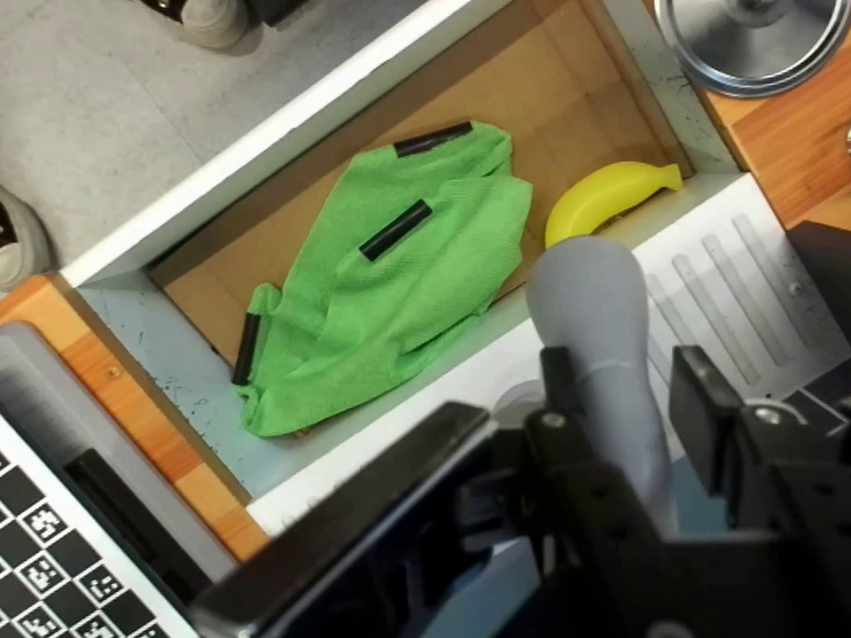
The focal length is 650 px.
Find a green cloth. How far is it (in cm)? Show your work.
Location: (416, 274)
Opposite edges: (267, 437), (499, 129)
Size in the image = √((499 − 267)² + (437 − 129)²) = 386 px
True size ≈ 25.3 cm
Distance = focal length × true size / size in the image = 650 × 25.3 / 386 = 42.6 cm
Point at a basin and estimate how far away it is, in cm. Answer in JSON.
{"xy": [267, 143], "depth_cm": 34.0}
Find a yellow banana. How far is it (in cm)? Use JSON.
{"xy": [607, 198], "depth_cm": 41.3}
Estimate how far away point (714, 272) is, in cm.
34.6
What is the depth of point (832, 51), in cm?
31.7
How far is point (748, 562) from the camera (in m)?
0.091
